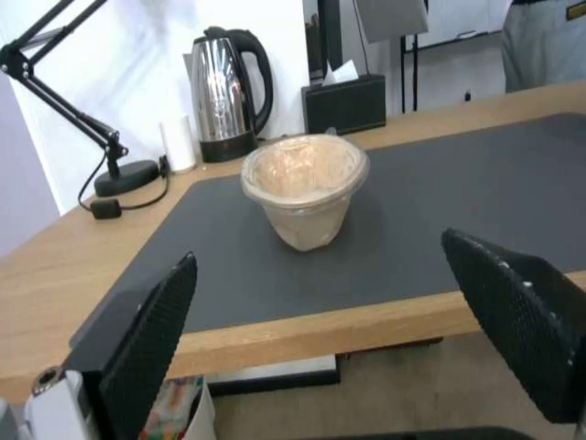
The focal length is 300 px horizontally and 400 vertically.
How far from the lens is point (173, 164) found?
0.670m

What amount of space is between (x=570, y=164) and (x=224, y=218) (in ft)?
1.525

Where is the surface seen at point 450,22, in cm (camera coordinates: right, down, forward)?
(124.0, -117.0, 226.5)

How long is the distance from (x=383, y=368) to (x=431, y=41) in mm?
2064

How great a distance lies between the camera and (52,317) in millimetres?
296

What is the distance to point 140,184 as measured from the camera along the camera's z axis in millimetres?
642

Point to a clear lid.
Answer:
(304, 172)

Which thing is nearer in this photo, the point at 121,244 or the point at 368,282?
the point at 368,282

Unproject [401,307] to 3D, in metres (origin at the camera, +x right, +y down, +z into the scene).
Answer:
(0.085, 0.049, 0.228)

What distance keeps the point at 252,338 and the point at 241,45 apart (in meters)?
0.604

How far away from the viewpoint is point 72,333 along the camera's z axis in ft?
0.890

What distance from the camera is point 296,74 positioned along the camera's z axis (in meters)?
0.775

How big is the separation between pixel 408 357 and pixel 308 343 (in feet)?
3.701

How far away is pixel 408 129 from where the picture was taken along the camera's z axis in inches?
25.93

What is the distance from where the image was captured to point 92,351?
7.1 centimetres

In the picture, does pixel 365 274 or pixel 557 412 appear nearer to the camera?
pixel 557 412

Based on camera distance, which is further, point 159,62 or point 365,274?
point 159,62

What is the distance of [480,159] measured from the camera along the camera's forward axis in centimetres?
44.8
